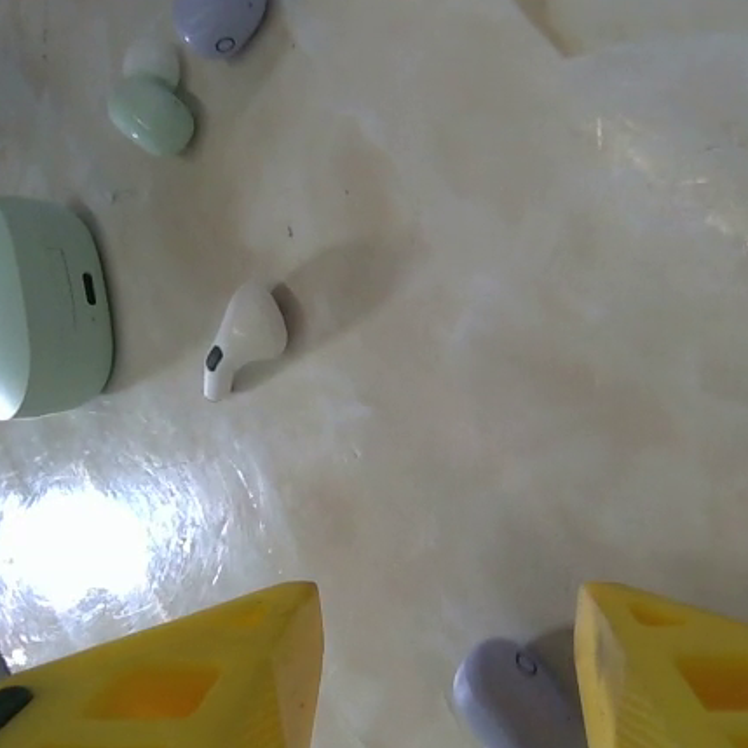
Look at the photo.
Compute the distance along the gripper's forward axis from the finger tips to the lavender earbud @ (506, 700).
0.6cm
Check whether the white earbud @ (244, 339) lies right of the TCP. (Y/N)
N
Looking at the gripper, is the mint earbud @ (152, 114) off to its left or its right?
Left
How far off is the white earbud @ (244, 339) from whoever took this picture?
13.9cm
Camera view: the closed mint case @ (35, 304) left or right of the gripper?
Left
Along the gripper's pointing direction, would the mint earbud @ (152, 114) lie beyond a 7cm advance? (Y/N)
Y
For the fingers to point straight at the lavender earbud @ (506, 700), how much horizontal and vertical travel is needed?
0.9cm right, 2.5cm down
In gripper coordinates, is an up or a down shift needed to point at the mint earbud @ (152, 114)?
Up
